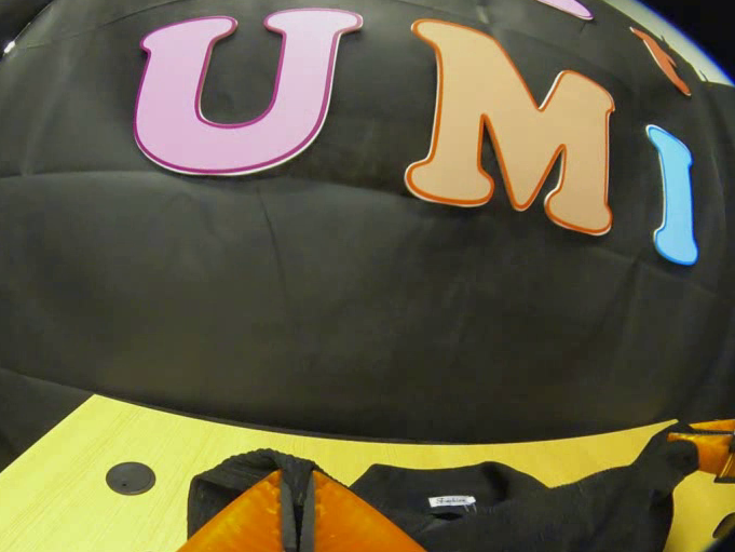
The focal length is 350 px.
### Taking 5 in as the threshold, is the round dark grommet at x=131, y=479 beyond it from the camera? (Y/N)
Y.

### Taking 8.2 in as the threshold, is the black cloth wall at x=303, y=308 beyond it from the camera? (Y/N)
Y.

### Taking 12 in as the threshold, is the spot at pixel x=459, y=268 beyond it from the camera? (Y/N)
Y.

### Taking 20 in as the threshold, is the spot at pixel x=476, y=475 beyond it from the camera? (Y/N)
N.

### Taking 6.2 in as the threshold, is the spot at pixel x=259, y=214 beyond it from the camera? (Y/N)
Y.

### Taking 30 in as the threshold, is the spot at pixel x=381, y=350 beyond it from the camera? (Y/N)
N.

